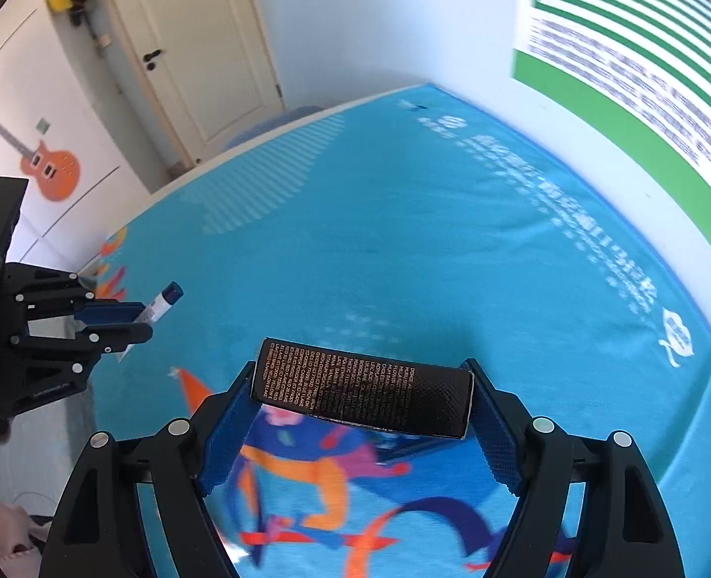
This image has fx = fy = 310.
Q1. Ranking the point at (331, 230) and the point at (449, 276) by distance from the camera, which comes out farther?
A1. The point at (331, 230) sits farther back.

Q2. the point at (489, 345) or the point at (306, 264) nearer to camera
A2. It looks like the point at (489, 345) is nearer.

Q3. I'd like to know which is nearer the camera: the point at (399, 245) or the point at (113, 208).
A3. Closer: the point at (399, 245)

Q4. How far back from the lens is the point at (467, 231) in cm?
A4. 29.2 cm, roughly.

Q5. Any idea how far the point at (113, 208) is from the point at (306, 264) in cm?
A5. Just about 180.0 cm.

